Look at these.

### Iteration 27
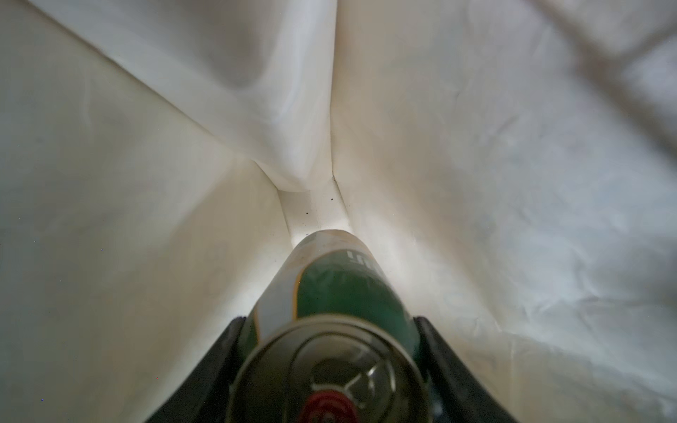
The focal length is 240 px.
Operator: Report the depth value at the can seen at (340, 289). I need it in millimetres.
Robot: Somewhere near 73 mm.

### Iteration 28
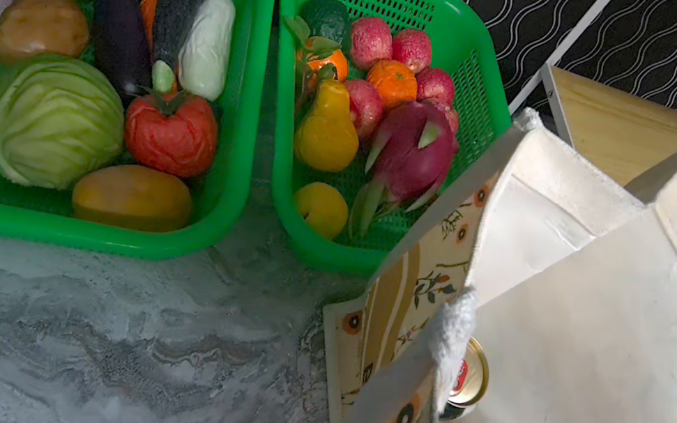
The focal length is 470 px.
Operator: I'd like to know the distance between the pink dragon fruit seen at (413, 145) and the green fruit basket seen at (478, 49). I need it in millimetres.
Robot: It comes to 196 mm.
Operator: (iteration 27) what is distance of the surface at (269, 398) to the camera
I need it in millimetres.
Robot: It's about 63 mm away.

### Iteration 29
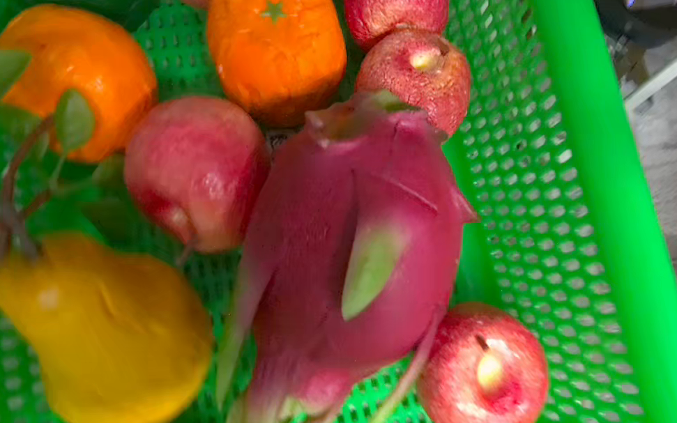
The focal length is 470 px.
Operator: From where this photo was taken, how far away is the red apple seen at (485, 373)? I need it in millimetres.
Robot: The camera is 182 mm from the red apple seen at (485, 373).
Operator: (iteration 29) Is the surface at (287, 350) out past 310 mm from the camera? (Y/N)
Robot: N
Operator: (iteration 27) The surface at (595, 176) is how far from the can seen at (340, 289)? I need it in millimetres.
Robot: 63 mm
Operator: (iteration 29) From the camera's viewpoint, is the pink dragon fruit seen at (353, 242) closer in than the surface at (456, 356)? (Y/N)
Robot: Y
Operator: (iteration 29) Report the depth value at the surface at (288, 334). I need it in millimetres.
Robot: Its depth is about 171 mm.
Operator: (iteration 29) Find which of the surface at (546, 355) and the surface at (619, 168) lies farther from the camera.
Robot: The more distant is the surface at (546, 355).
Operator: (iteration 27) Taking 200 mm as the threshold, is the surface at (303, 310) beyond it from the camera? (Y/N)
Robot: N
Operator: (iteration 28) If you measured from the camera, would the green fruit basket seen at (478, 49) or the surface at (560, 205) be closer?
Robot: I'd say the surface at (560, 205).
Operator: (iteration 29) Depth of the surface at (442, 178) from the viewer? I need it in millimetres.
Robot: Close to 172 mm.
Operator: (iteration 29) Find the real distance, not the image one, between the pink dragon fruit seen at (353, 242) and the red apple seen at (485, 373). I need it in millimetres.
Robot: ~80 mm
